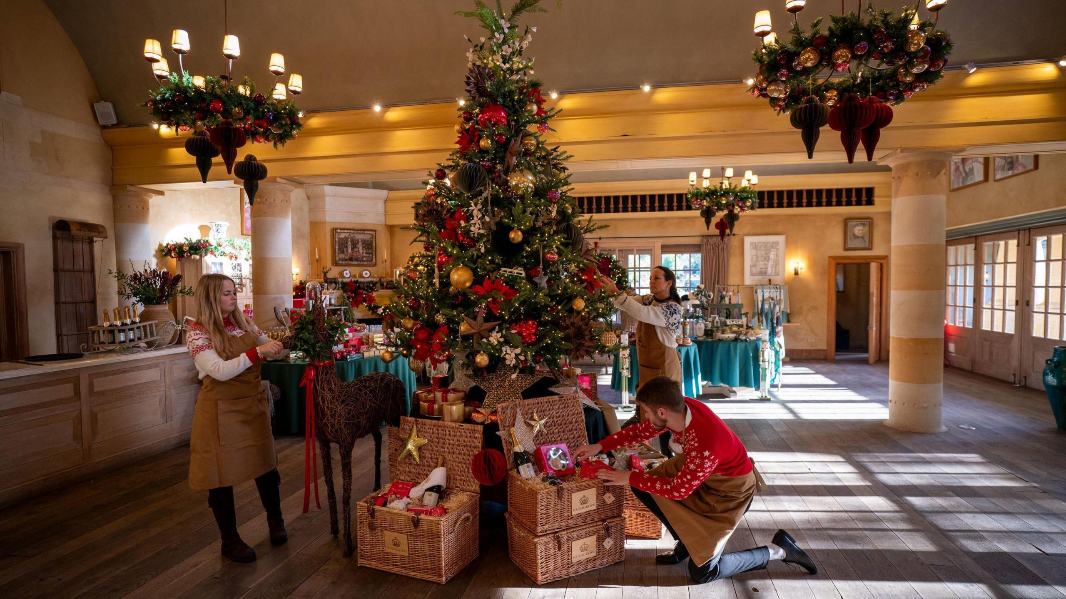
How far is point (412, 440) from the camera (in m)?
3.064
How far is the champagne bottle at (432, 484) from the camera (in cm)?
281.2
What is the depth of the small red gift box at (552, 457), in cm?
292.0
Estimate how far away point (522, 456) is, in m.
2.873
